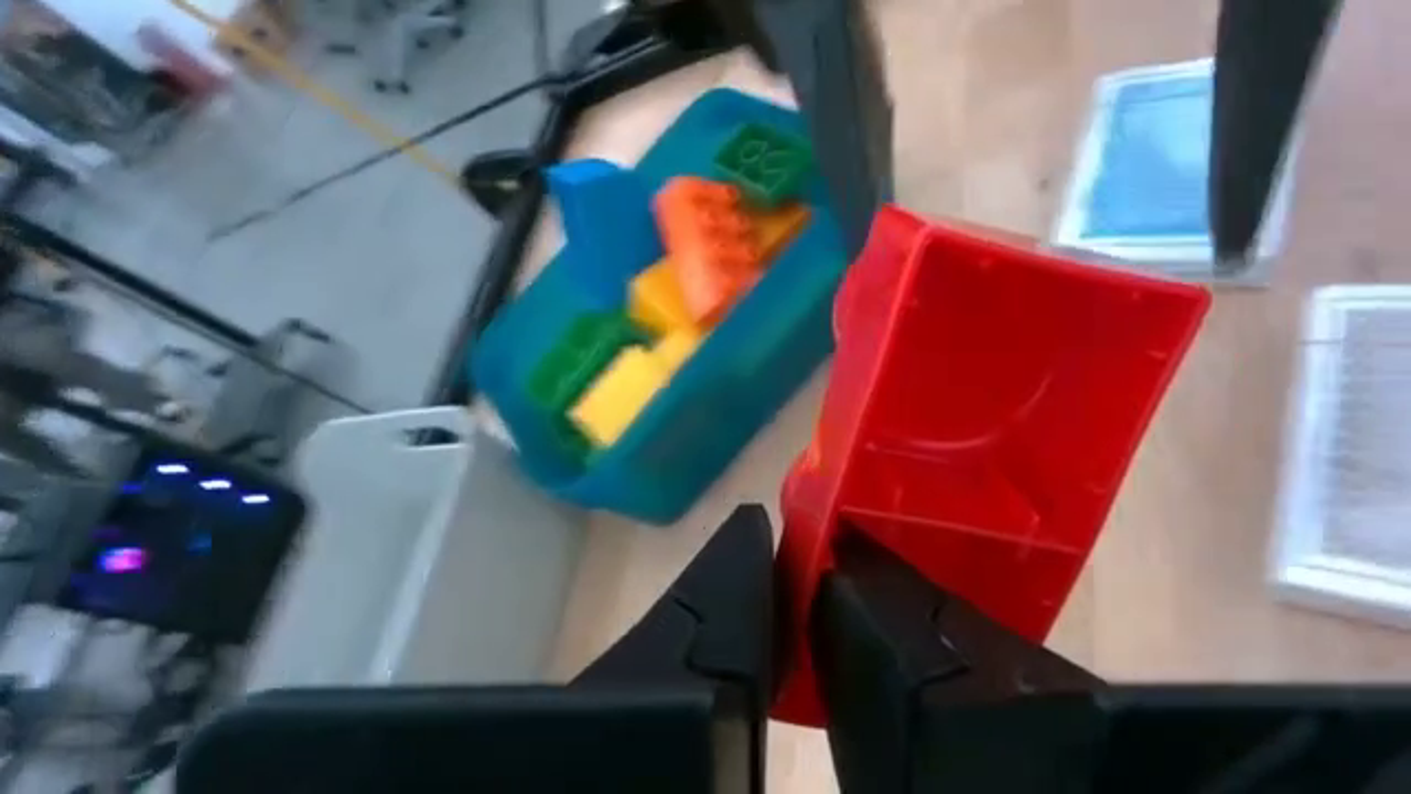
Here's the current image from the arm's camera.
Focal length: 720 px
Operator: Quick check: width of the green brick at (x=766, y=155)?
Robot: about 3.2 centimetres
Operator: What is the distance between the camera and the green brick at (x=766, y=155)?
Robot: about 31.4 centimetres
Operator: Distance of the yellow brick at (x=605, y=411) from the lens?
Robot: about 28.2 centimetres
